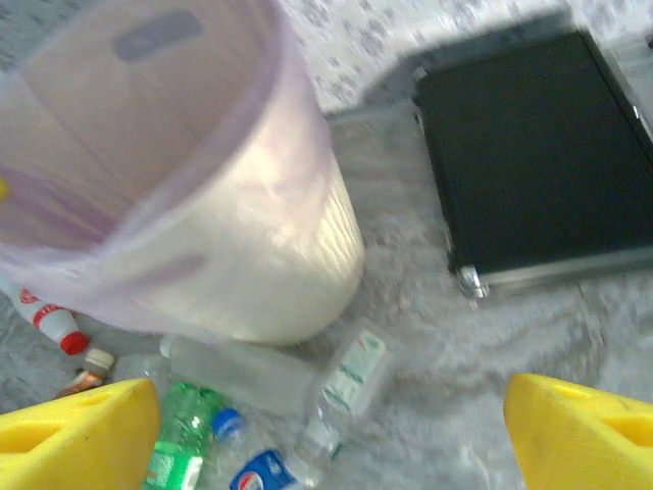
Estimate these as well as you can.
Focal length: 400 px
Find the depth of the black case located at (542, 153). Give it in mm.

Roughly 415 mm.

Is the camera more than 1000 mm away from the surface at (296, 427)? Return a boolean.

False

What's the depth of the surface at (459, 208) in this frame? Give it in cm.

Roughly 42 cm.

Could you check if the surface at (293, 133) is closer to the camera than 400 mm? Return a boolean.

True

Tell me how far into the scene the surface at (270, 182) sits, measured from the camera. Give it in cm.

Roughly 22 cm.

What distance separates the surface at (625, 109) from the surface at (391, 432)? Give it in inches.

Roughly 16 in.

